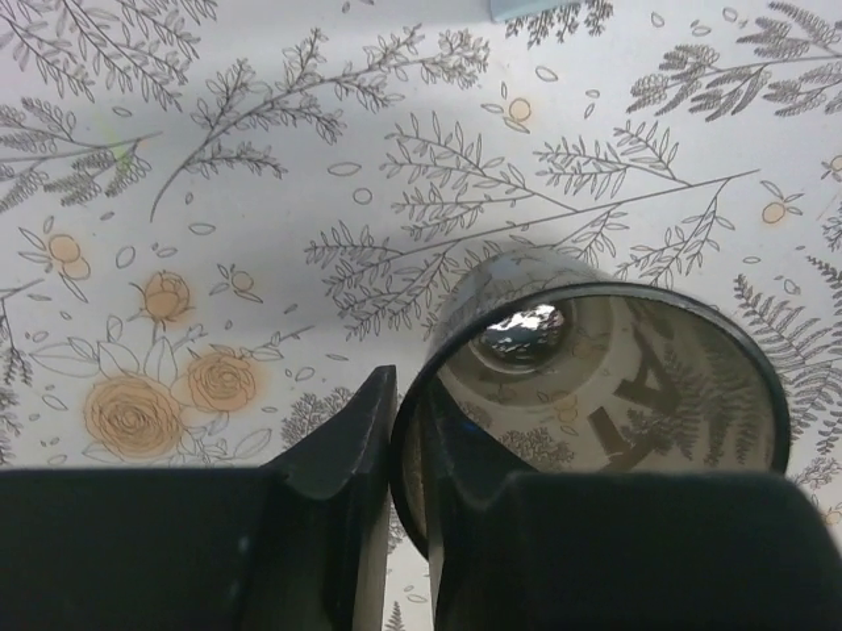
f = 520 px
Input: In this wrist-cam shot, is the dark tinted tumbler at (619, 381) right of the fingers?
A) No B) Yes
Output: B
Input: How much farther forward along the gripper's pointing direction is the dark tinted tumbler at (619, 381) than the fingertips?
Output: 2.5 centimetres
